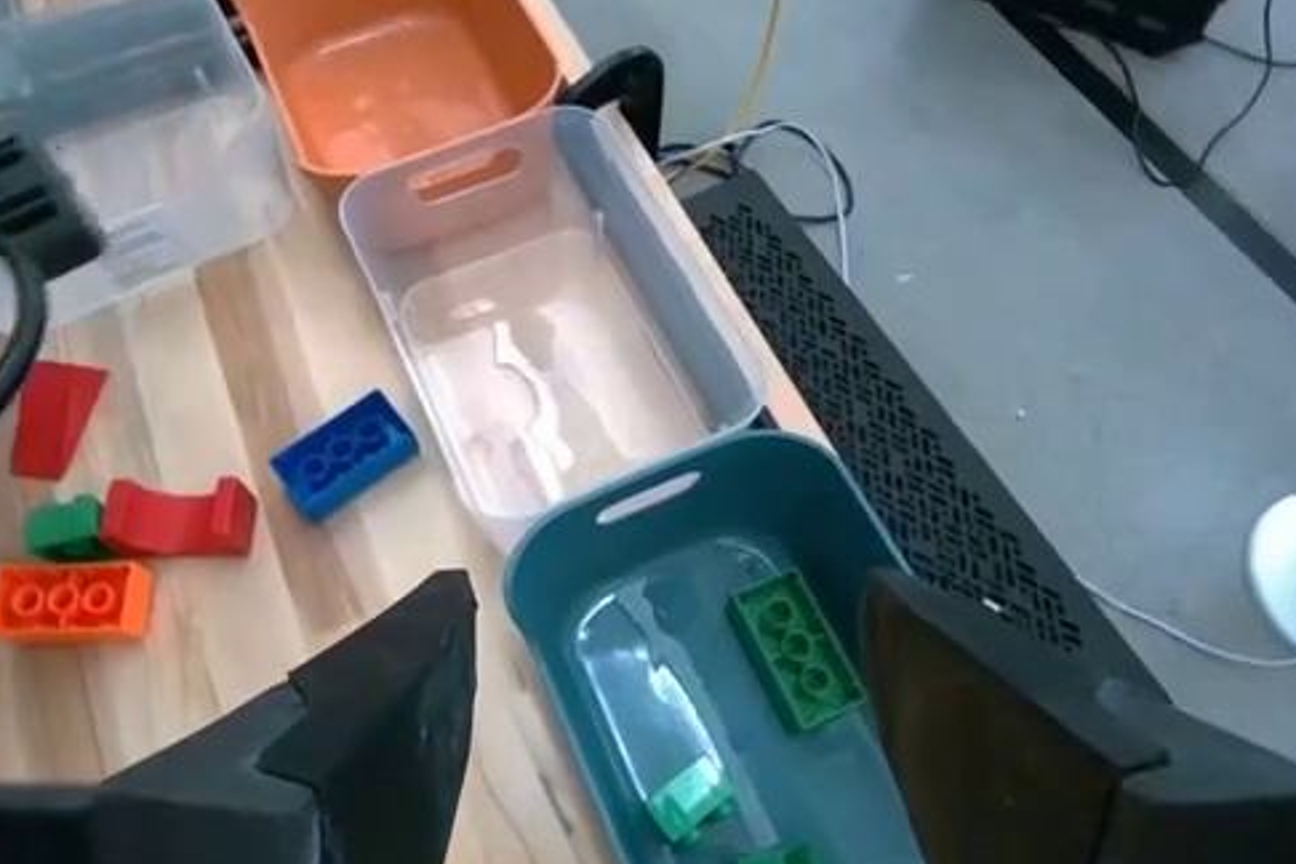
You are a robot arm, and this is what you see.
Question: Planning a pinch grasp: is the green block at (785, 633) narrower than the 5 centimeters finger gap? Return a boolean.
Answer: True

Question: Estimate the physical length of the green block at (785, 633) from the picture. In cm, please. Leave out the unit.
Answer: 6.4

